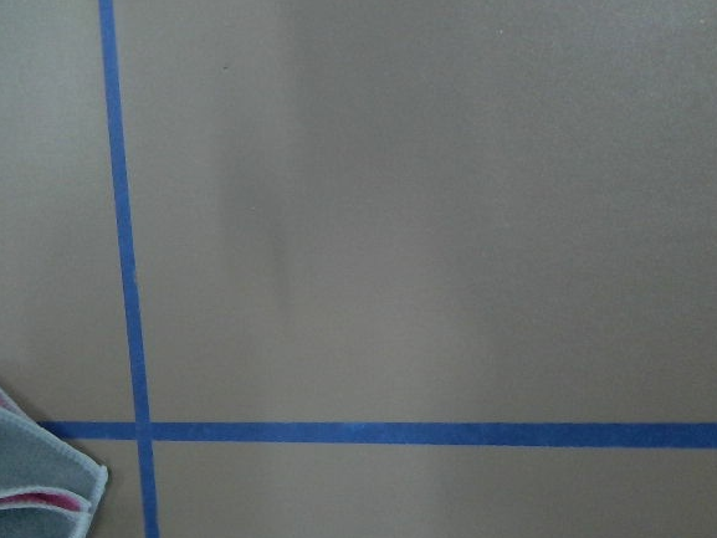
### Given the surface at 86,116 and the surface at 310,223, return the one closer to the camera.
surface at 310,223

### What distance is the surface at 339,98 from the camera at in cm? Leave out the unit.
27.3

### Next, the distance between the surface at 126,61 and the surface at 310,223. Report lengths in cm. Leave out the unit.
14.7

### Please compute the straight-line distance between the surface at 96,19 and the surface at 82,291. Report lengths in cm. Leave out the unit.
15.6

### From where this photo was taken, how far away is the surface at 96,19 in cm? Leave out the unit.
32.5

